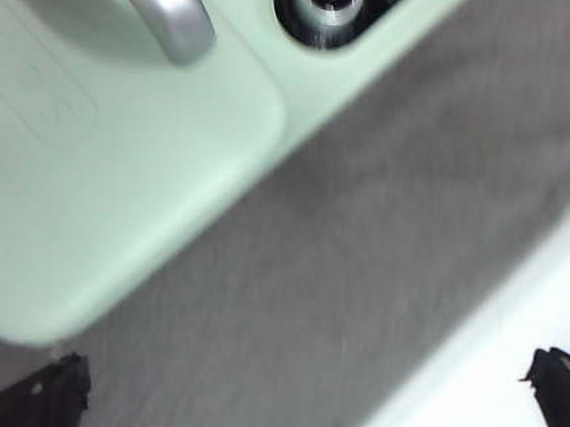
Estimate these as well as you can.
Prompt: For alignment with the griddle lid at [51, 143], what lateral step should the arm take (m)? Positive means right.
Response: -0.111

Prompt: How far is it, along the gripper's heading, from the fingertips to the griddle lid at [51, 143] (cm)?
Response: 14.7

